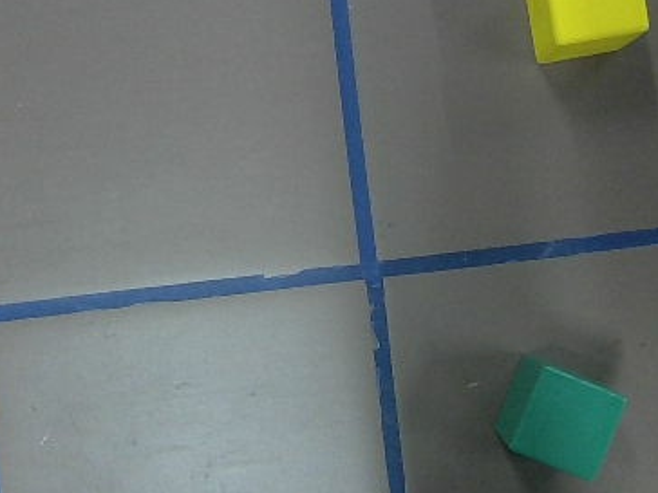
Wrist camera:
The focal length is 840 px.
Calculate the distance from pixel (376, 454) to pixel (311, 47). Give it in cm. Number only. 24.0
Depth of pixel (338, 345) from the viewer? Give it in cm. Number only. 49.0
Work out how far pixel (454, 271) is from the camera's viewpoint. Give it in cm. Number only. 48.9
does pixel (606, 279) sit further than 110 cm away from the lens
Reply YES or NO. NO.
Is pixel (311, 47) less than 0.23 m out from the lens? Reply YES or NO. NO.
